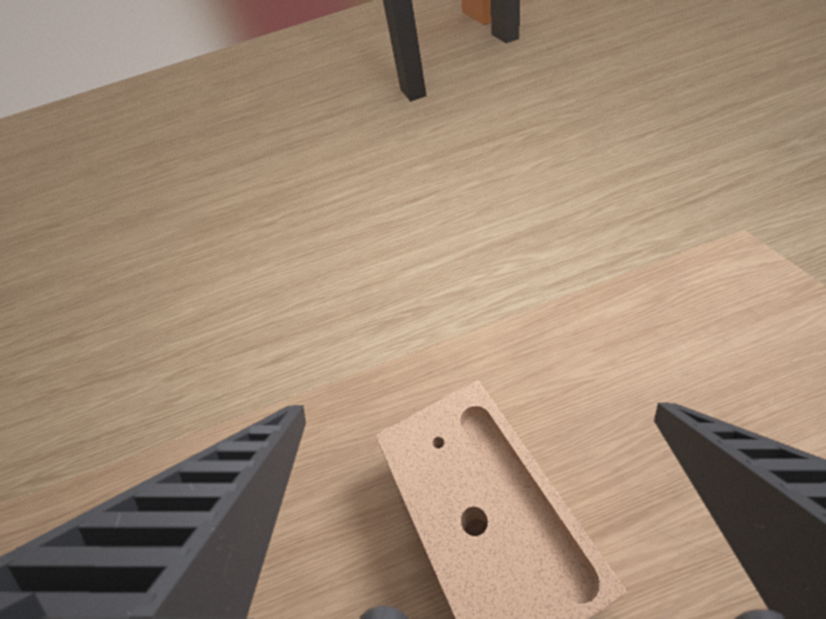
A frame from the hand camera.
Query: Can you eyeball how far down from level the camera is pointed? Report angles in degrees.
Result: Approximately 49°
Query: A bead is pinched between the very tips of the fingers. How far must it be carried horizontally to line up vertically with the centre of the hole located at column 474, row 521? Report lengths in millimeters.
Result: Approximately 19 millimetres
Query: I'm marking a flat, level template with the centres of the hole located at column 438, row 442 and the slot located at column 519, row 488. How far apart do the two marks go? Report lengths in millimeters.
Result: Approximately 60 millimetres
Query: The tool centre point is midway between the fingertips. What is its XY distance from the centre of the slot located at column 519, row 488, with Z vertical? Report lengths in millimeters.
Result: Approximately 36 millimetres
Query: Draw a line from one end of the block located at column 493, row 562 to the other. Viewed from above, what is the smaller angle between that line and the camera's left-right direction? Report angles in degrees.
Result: Approximately 64°
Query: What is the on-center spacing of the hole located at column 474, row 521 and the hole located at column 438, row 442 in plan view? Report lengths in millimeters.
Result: Approximately 54 millimetres
